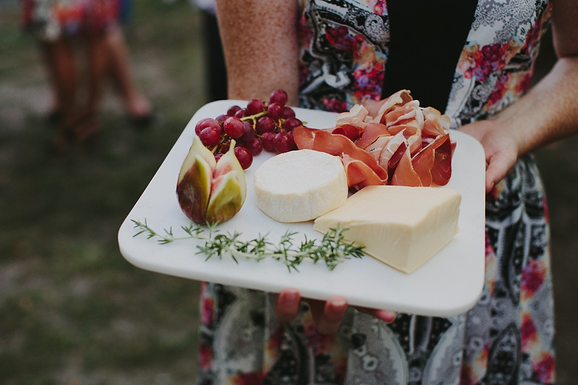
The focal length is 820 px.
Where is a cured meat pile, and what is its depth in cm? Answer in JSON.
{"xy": [386, 142], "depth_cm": 74.4}
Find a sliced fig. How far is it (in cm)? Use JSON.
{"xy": [211, 184], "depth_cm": 69.4}
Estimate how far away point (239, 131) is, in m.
0.766
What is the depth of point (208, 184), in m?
0.686
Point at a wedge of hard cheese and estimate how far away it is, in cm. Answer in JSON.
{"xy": [397, 223], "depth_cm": 65.8}
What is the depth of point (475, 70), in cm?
81.6
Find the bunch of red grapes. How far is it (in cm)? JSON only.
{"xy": [251, 129], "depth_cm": 78.0}
